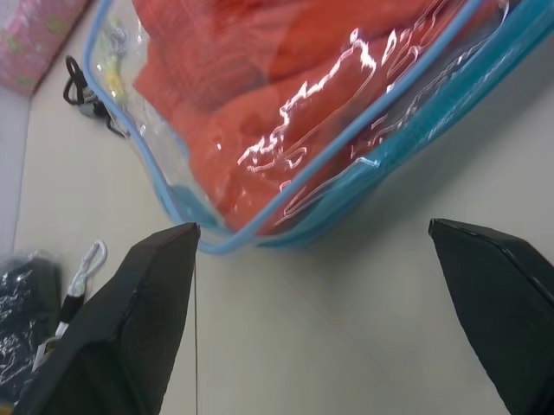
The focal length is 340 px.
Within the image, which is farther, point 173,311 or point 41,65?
point 41,65

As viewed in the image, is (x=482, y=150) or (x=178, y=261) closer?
(x=178, y=261)

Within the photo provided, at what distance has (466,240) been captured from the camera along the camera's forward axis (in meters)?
0.083

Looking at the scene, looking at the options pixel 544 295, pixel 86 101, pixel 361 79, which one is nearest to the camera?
pixel 544 295

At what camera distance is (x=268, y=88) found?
0.136 m

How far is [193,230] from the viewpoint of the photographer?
0.323 feet

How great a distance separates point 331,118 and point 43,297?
36.4cm

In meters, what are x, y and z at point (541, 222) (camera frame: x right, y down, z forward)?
(0.083, 0.004, 0.105)

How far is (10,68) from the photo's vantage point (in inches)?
21.88

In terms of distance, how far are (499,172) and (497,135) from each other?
13 mm

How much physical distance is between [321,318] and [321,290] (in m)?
0.012

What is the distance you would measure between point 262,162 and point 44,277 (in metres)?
0.336

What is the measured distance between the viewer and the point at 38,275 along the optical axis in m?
0.352

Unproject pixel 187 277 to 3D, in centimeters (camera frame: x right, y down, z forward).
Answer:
(-2.4, 1.9, 9.2)

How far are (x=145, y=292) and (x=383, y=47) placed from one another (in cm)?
10.2

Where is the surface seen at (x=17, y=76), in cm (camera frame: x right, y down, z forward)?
(-43.5, -22.3, 56.4)

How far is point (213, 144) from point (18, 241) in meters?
0.528

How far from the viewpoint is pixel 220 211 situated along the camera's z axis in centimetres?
14.2

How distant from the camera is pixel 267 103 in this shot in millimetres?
135

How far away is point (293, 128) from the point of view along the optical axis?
0.129 meters

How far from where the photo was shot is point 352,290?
0.465ft

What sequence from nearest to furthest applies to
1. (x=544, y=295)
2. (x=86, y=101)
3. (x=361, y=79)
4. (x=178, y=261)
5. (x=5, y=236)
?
(x=544, y=295), (x=178, y=261), (x=361, y=79), (x=86, y=101), (x=5, y=236)
